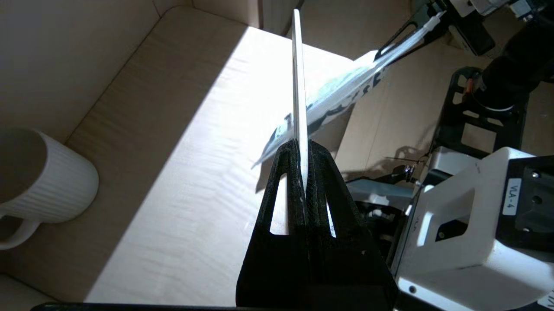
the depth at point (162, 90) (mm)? roughly 437 mm
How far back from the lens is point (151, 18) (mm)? roughly 474 mm
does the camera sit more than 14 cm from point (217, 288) yes
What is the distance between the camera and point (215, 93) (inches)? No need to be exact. roughly 17 in
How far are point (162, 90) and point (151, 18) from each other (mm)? roughly 141 mm
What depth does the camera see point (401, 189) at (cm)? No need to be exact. roughly 92 cm
